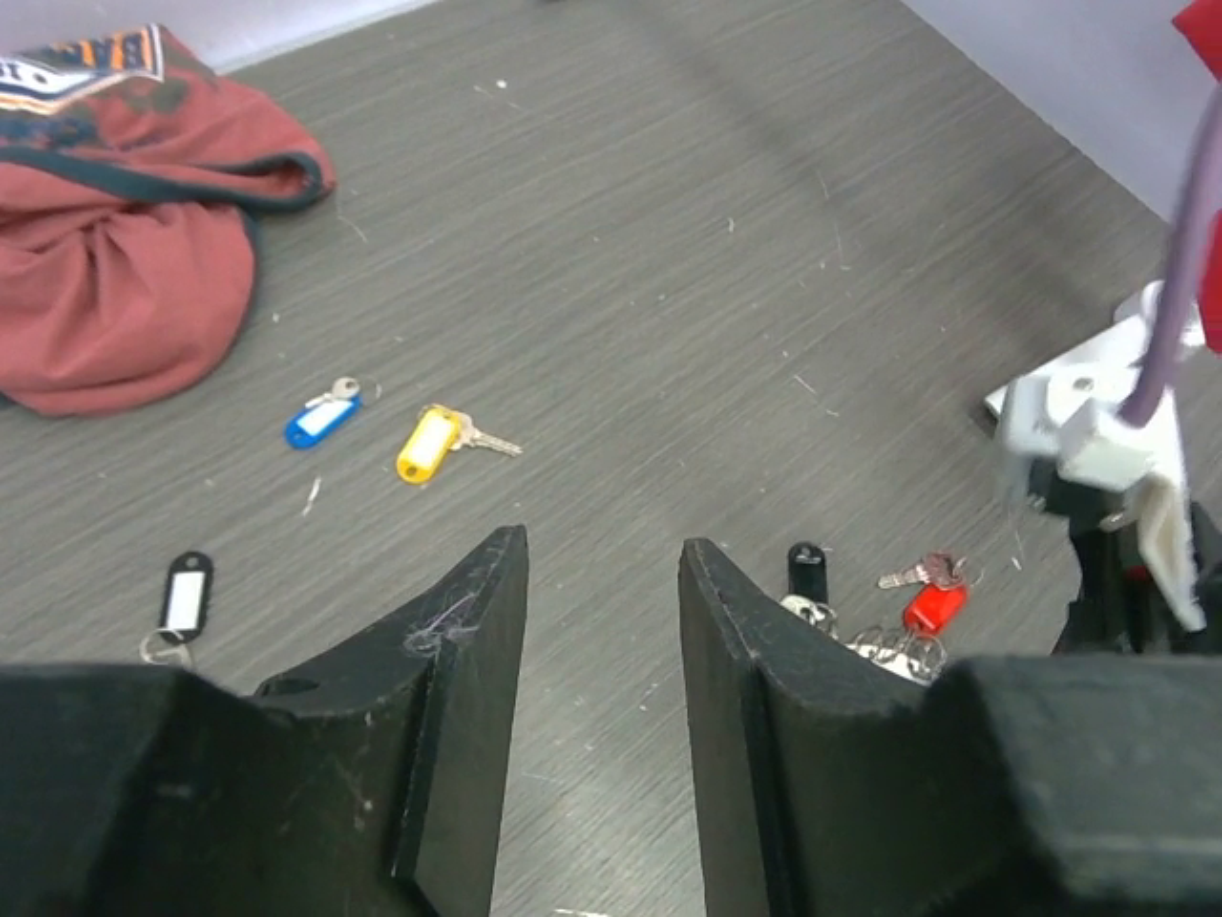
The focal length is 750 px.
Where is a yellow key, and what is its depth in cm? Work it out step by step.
Position in the image: (440, 428)
Endpoints: (408, 483), (448, 411)
Span in pixels = √((448 − 408)² + (483 − 411)²) = 82 px
Real span ≈ 4.8 cm
Depth = focal length × real span ÷ span in pixels = 750 × 4.8 ÷ 82 = 43.9 cm
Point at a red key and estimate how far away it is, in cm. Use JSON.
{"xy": [936, 606], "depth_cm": 43.3}
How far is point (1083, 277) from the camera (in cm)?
57.1
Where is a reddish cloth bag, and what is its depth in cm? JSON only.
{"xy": [142, 161], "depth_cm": 44.5}
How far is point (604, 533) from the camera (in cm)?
42.8
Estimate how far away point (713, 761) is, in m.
0.098
